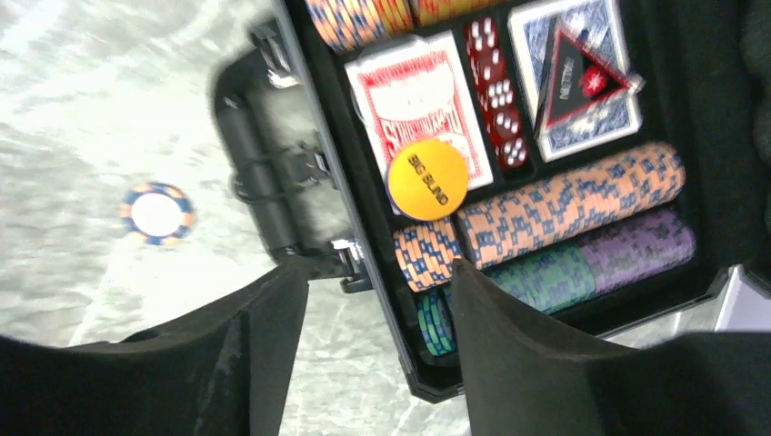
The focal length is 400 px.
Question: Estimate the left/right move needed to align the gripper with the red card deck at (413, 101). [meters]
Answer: 0.017 right

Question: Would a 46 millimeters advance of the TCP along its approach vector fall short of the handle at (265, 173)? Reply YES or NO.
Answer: YES

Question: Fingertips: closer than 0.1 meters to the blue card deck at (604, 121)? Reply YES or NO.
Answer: NO

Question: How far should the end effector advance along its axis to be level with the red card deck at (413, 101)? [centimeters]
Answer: 11.6

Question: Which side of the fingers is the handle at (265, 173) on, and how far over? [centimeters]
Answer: 7.1 left

